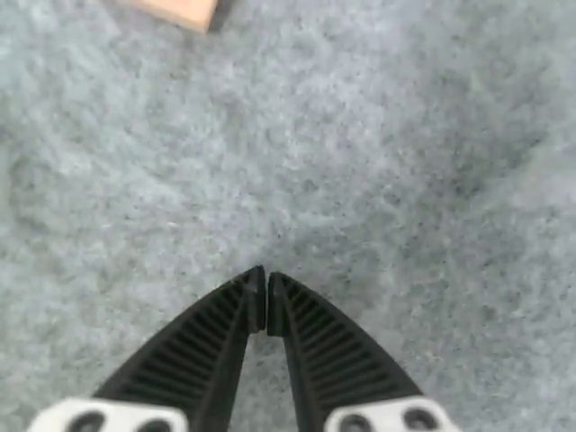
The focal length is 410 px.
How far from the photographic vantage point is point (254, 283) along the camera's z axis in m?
0.12

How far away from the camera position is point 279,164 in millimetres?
132

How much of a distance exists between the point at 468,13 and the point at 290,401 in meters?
0.14

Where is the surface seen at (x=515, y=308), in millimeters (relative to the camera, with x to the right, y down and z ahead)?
(82, 35, 146)

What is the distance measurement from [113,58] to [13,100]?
0.03 meters

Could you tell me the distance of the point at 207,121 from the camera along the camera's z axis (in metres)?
0.13

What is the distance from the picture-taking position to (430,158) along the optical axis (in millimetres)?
135

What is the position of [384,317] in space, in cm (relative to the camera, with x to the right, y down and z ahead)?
(3.5, 3.6, 14.0)

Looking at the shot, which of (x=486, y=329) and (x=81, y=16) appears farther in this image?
(x=486, y=329)

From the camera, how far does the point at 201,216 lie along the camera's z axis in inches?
5.14

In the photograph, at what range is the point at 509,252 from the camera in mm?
143

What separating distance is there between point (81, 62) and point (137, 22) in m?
0.02

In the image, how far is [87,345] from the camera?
13.0 centimetres

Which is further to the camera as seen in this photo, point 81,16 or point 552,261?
point 552,261

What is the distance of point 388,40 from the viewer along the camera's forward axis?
0.13 meters

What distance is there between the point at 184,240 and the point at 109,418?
0.211 ft

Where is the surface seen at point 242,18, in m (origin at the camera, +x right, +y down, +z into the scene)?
(-0.013, -0.059, 0.126)

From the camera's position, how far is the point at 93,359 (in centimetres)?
13.0

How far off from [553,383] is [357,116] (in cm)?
12.5

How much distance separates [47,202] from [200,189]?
46mm

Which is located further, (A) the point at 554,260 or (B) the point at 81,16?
(A) the point at 554,260
